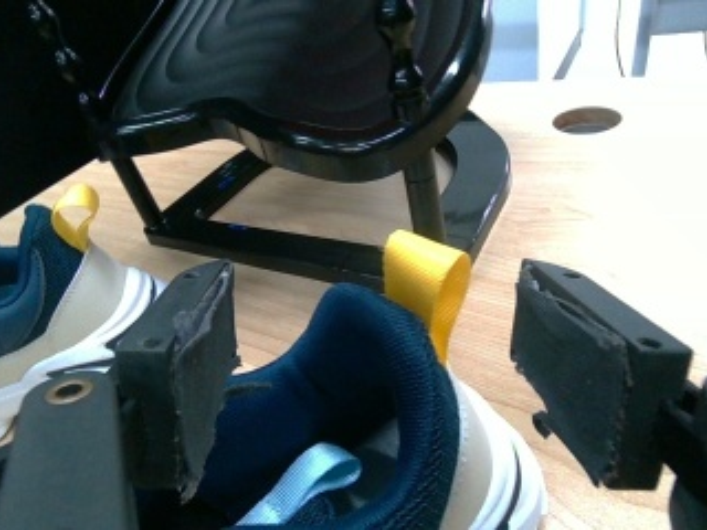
range offset pixel [210, 427] behind pixel [91, 462] - 3.2 cm
point-to-point distance pixel [210, 427]–pixel [677, 305] - 23.6 cm
depth to pixel [208, 36] - 33.2 cm
pixel [476, 444] vs pixel [241, 294] closest - Pixel [476, 444]
